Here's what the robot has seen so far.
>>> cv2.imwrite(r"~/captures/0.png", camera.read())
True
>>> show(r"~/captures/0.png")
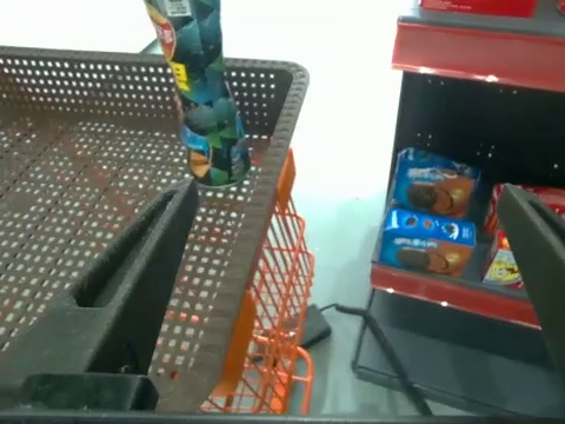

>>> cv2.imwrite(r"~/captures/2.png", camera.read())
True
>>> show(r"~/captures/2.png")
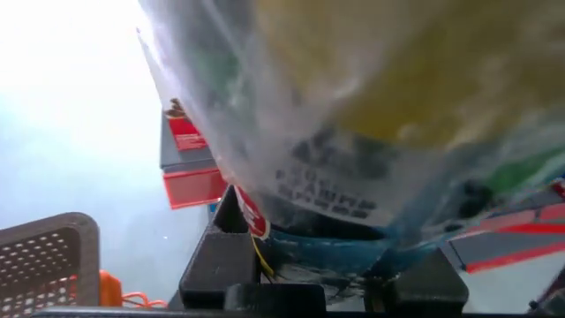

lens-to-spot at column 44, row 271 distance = 322 mm.
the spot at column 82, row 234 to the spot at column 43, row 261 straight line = 73 mm.
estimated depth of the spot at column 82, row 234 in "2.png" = 291 mm.
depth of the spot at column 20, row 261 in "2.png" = 304 mm.
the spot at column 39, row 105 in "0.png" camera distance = 500 mm.
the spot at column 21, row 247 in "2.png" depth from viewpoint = 295 mm.
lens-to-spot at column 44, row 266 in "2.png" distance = 318 mm.
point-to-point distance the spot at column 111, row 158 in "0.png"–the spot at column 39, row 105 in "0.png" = 142 mm.
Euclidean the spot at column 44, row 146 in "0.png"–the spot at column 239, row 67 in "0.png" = 246 mm.
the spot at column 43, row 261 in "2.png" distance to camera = 314 mm.
